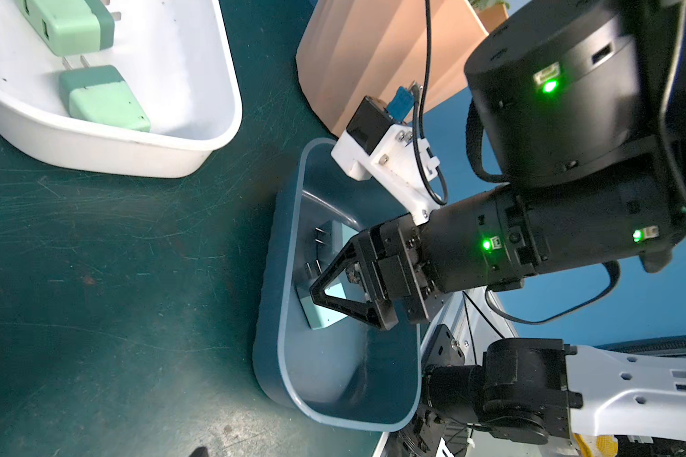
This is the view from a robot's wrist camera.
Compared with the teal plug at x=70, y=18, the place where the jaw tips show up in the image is lower.
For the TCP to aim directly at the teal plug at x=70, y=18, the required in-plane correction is 15.9cm to the left and 14.3cm up.
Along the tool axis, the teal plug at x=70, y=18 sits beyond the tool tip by 20.0cm.
